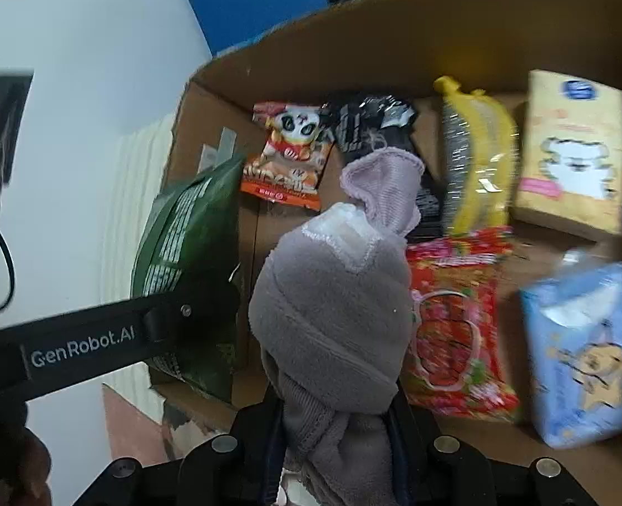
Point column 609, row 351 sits 13.5 centimetres from the camera.
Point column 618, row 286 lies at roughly 13.5 centimetres from the camera.
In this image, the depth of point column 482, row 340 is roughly 17.5 centimetres.
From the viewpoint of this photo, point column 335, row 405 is 8.4 centimetres away.
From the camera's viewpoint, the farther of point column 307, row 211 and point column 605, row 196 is point column 307, row 211.
